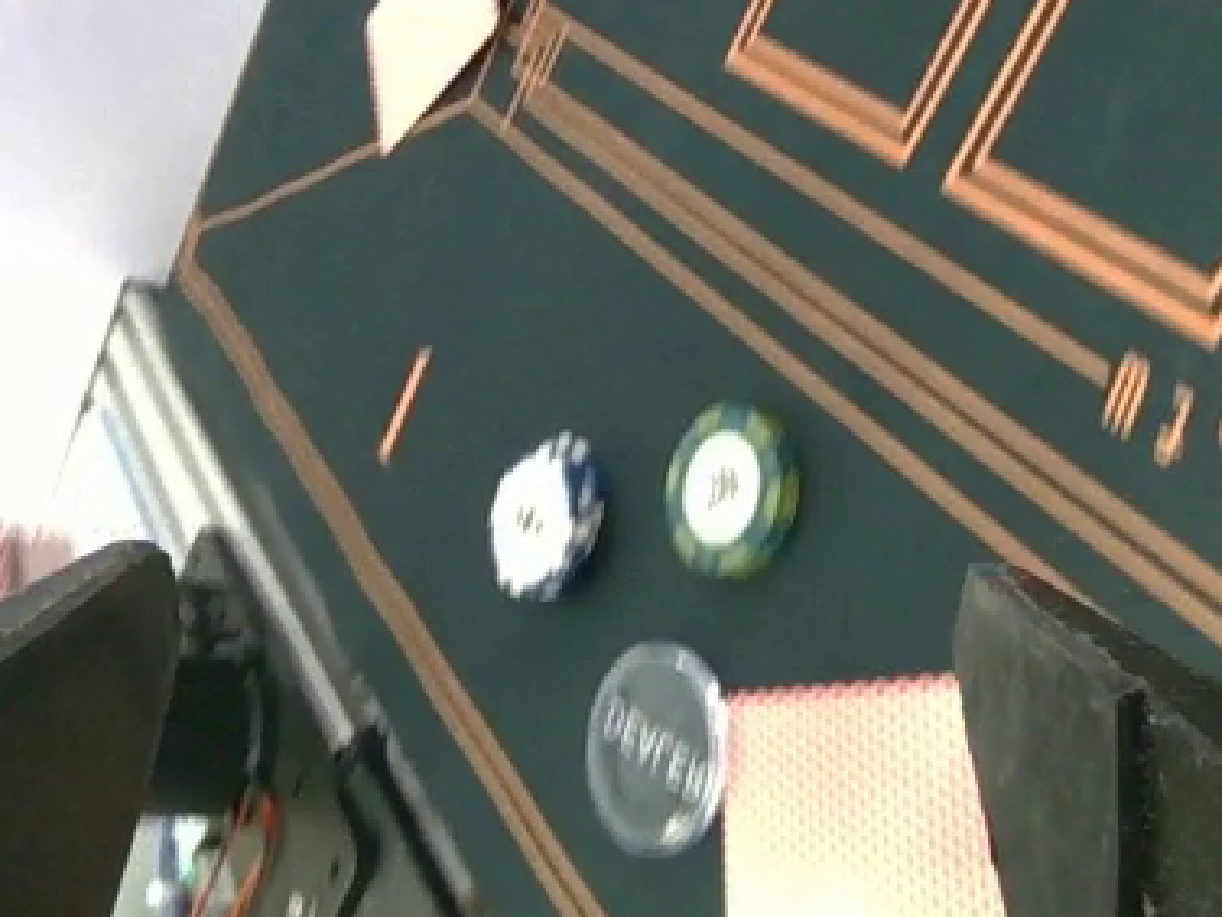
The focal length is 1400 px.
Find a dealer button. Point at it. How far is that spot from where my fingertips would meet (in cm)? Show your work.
Where the fingertips would meet: pixel (560, 581), depth ≈ 14.9 cm
Dealer button: pixel (661, 743), depth ≈ 35.4 cm
Ahead = object depth - fingertip depth = 35.4 - 14.9 = 20.5 cm
Right of the fingertips ≈ 1.7 cm
Down from the fingertips ≈ 6.6 cm
Distance = √(ahead² + right² + down²) = √(20.5² + 1.7² + 6.6²) = 21.6 cm
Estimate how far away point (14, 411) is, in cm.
76.1
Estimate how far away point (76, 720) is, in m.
0.121
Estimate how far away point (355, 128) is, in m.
0.554
